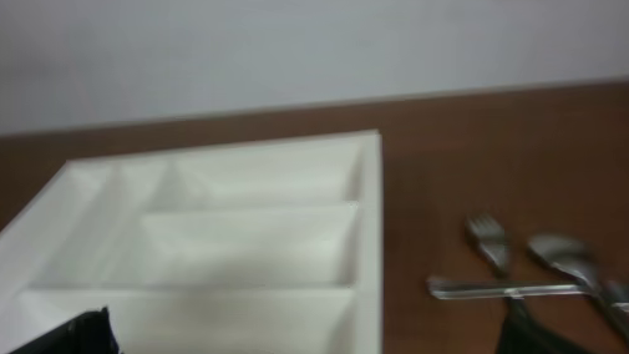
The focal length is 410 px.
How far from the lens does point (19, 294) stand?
0.36 m

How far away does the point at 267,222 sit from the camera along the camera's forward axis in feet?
1.35

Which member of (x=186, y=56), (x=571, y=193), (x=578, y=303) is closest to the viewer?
(x=578, y=303)

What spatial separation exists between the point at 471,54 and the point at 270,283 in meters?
0.43

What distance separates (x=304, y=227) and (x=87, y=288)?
209mm

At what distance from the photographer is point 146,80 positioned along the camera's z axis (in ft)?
2.27

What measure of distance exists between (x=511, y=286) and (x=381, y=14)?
40.0 cm

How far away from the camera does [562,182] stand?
16.78 inches

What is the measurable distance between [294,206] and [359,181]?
79 millimetres

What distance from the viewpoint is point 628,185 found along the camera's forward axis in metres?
0.41

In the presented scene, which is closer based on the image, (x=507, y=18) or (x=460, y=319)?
(x=460, y=319)

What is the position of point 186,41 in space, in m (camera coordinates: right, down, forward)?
(-0.204, -0.215, 0.639)

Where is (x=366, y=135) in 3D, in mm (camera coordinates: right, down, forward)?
(59, -47, 462)

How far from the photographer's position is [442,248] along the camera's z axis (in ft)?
1.26

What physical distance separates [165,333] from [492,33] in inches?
21.61

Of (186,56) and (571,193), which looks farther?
(186,56)

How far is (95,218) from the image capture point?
474mm

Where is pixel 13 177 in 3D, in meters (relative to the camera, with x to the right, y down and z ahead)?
(-0.497, 0.001, 0.645)

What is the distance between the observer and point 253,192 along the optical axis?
489mm

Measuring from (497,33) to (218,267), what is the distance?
479 mm

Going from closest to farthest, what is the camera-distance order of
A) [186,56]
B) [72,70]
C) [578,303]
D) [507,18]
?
[578,303]
[507,18]
[186,56]
[72,70]

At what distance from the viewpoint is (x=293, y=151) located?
47.4 cm

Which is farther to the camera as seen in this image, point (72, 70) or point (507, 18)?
point (72, 70)
